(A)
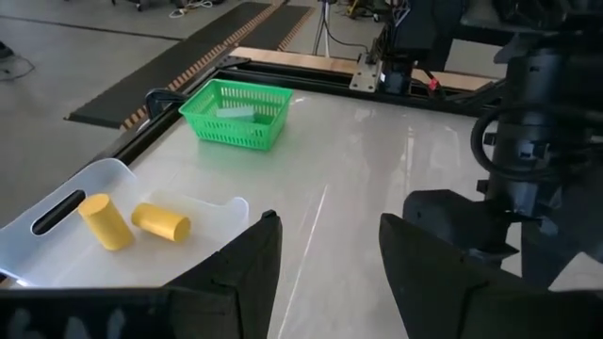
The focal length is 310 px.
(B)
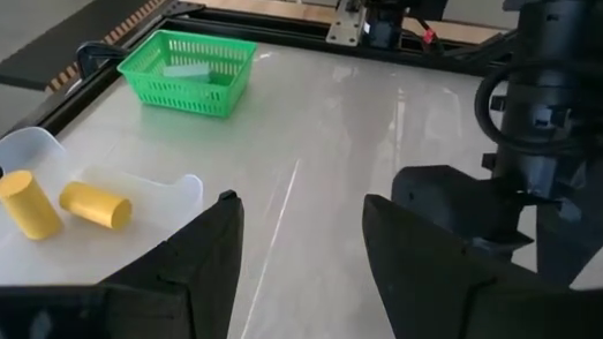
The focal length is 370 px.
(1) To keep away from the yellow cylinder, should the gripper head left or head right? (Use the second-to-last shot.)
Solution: right
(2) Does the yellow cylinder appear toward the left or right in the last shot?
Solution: left
